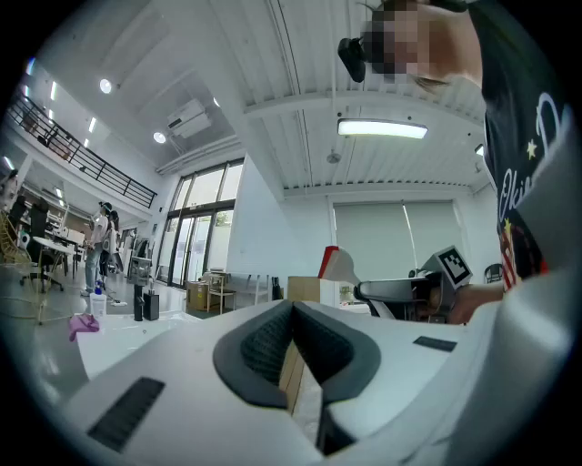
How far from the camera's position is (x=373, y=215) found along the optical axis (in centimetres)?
269.8

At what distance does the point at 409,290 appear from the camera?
0.137 metres

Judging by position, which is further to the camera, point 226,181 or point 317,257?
point 226,181

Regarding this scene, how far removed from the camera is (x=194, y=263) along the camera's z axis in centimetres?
343.4

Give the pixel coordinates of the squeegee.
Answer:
[338, 267]

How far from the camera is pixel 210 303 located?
6.781 feet

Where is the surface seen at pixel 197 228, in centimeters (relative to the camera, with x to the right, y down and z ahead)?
(-282.1, 2.7, 380.2)

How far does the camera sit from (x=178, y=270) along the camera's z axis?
347.3 centimetres

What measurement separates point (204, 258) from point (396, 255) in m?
4.660

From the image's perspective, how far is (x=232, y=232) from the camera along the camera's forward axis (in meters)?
3.091

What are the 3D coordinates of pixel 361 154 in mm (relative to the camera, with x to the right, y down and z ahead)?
(1199, -1216, 1938)

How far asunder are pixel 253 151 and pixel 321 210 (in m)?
1.766

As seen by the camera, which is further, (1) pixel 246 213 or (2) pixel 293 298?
(1) pixel 246 213

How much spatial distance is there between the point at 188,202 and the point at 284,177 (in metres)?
3.879

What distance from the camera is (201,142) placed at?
4104 mm

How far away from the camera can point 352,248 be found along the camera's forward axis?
2569 mm

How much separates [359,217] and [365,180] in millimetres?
786

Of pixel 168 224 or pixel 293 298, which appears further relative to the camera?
pixel 168 224
